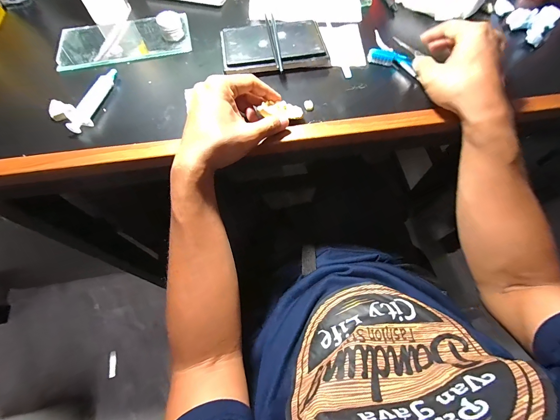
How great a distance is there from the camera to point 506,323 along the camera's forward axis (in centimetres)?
32.3

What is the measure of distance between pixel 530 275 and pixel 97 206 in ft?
2.345

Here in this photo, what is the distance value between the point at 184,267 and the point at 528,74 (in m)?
0.873

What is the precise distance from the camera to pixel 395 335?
0.290 meters

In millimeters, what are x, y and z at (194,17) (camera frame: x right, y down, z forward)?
(-146, -330, 448)

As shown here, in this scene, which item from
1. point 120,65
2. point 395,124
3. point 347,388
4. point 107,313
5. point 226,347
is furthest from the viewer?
point 107,313

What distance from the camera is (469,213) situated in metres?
0.330

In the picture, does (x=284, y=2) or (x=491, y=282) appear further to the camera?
(x=284, y=2)

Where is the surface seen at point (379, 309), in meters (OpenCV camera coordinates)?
(0.122, 0.122, 0.319)

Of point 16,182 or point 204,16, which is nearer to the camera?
point 16,182

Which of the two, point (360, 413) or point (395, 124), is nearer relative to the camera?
point (360, 413)

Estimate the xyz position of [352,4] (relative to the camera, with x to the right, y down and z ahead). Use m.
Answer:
(0.126, -0.355, 0.448)

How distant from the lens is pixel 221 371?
28.4 cm

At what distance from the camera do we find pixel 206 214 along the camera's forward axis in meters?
0.280

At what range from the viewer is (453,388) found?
0.222 meters

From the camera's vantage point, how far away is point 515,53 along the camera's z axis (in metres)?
0.414

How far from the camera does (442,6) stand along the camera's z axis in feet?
1.390

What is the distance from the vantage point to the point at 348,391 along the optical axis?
229 millimetres

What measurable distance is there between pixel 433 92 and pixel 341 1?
0.891 ft

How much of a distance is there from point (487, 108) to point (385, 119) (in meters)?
0.106

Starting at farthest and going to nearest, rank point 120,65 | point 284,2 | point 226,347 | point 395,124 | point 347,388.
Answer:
point 284,2 > point 120,65 > point 395,124 > point 226,347 > point 347,388

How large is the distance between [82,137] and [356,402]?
428 millimetres

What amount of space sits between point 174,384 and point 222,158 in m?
0.242
